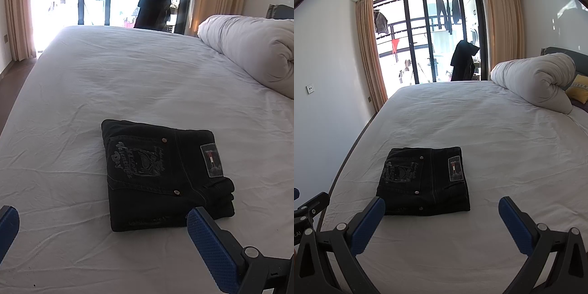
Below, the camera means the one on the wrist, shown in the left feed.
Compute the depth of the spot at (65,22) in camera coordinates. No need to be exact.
Maybe 205 centimeters.
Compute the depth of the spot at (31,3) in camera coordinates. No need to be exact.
Maybe 155 centimeters.
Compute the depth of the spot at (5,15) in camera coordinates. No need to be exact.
Maybe 136 centimeters.
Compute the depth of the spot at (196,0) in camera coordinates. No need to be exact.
Maybe 206 centimeters.
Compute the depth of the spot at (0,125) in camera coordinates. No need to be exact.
Maybe 114 centimeters.
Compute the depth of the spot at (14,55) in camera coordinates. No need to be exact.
Maybe 175 centimeters.
